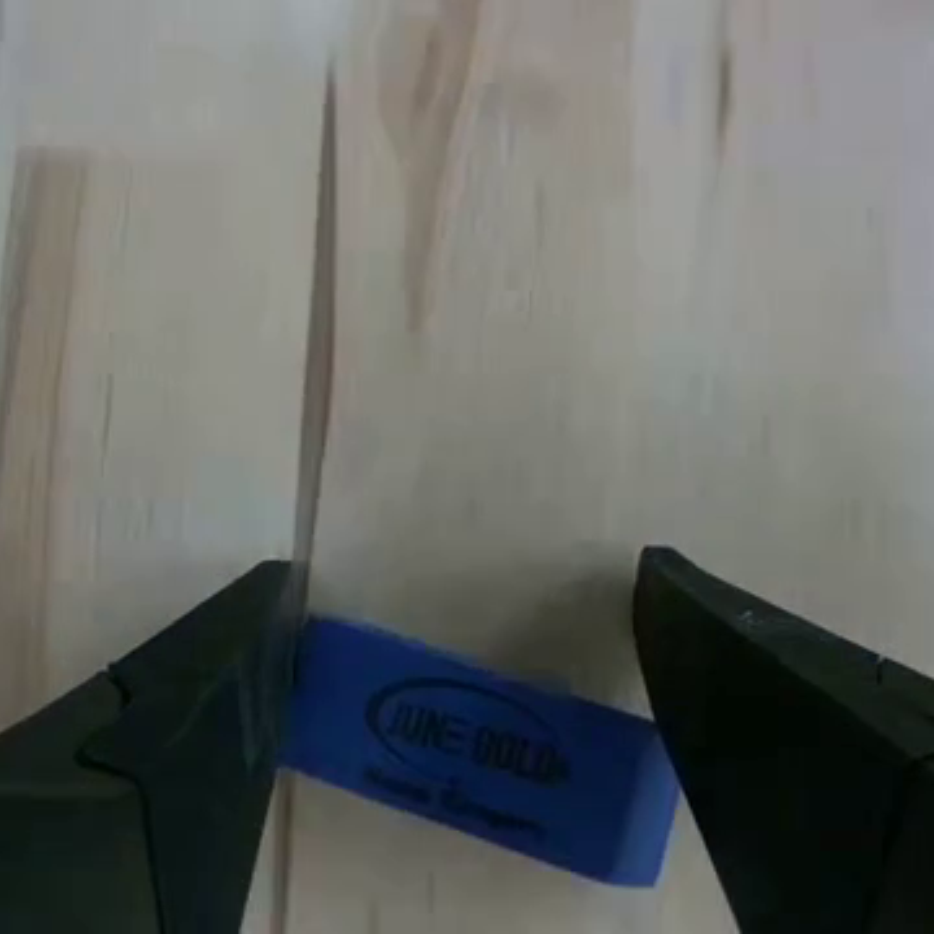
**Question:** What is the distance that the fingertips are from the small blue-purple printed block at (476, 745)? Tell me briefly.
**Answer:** The small blue-purple printed block at (476, 745) is located 0.8in from the end effector's fingertips.

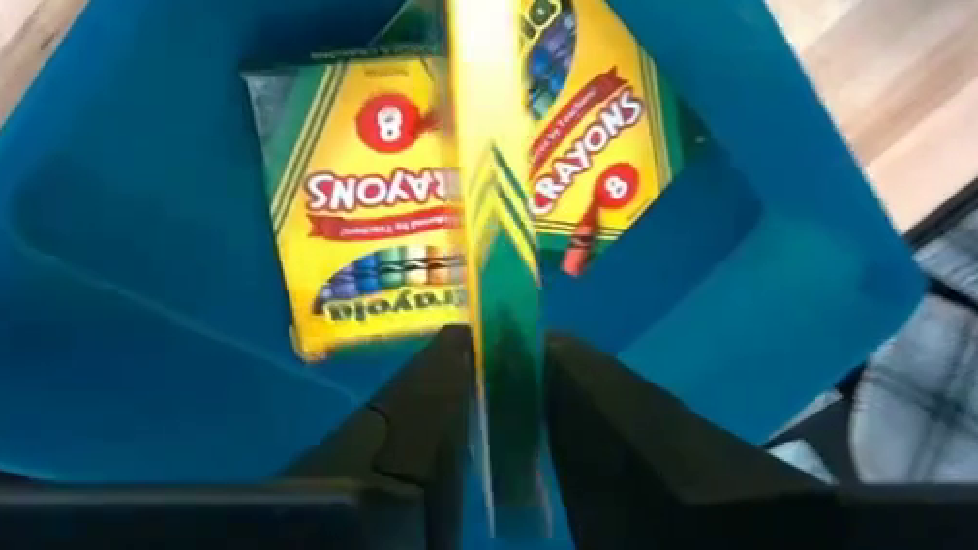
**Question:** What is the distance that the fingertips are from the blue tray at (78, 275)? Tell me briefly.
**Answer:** The blue tray at (78, 275) is located 5.7in from the end effector's fingertips.

